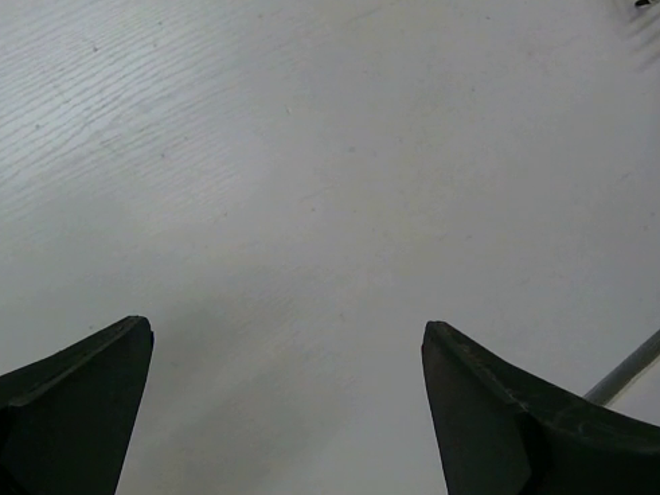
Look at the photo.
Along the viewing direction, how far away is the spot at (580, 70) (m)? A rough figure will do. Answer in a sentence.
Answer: In this image, the depth of the spot at (580, 70) is roughly 0.47 metres.
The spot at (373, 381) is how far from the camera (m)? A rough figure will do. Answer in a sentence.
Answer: From where the picture was taken, the spot at (373, 381) is about 0.40 metres away.
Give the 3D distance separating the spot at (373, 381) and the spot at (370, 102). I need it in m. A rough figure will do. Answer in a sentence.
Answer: The estimated distance from the spot at (370, 102) to the spot at (373, 381) is 0.21 metres.
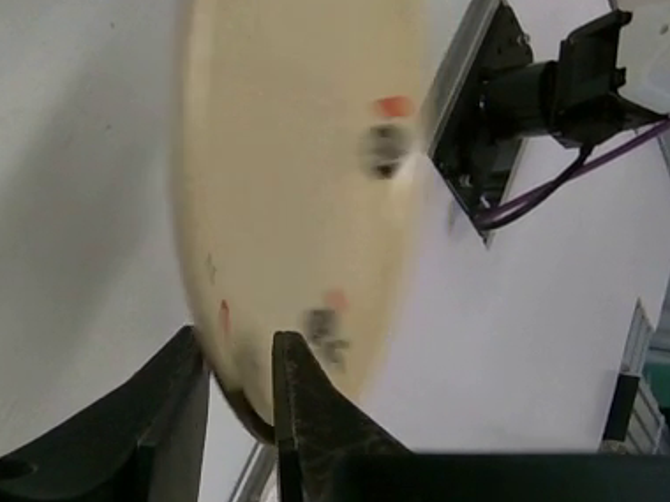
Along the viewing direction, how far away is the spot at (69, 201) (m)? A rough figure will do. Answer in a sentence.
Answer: In this image, the depth of the spot at (69, 201) is roughly 0.33 metres.
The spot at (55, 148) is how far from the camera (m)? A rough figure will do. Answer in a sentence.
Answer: From where the picture was taken, the spot at (55, 148) is about 0.32 metres away.
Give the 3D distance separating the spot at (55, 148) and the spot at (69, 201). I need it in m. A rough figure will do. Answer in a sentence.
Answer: The estimated distance from the spot at (69, 201) to the spot at (55, 148) is 0.03 metres.
